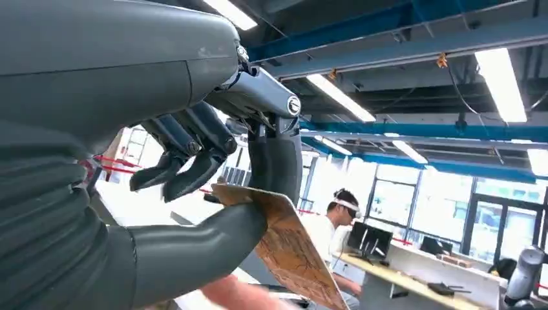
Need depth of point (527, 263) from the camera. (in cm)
119 cm

